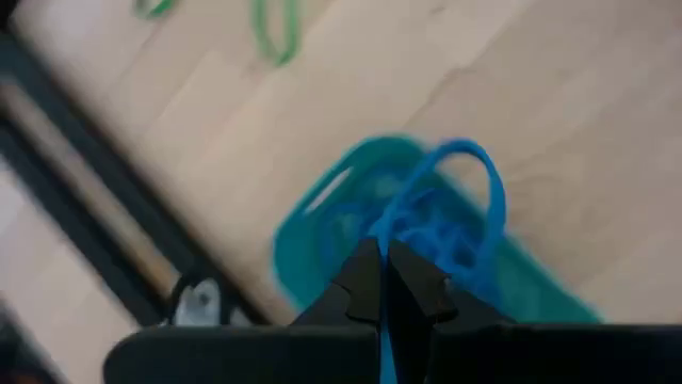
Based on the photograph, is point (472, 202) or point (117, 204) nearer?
point (472, 202)

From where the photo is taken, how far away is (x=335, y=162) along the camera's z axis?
22.9 centimetres

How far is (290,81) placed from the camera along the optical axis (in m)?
0.232

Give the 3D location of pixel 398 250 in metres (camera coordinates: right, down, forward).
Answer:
(0.014, 0.014, 0.091)

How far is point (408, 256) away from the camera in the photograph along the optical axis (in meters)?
0.087

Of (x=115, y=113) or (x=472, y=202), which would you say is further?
(x=115, y=113)

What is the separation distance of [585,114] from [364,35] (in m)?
0.138

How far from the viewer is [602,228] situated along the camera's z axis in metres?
0.197

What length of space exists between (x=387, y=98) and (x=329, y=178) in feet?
0.249

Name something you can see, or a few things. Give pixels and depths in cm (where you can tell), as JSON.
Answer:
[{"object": "blue band", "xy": [448, 192]}, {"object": "turquoise basket", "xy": [319, 230], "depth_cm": 21.1}]

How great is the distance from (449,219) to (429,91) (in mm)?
80

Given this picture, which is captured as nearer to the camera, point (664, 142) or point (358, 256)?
point (358, 256)

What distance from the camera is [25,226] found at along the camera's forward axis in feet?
0.940

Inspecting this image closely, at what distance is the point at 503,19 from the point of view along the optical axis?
20.1cm

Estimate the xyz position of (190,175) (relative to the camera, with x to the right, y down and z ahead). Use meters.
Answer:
(-0.113, -0.015, 0.254)

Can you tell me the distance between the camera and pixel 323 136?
0.753ft

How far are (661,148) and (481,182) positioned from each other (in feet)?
0.313

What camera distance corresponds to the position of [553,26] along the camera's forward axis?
195mm
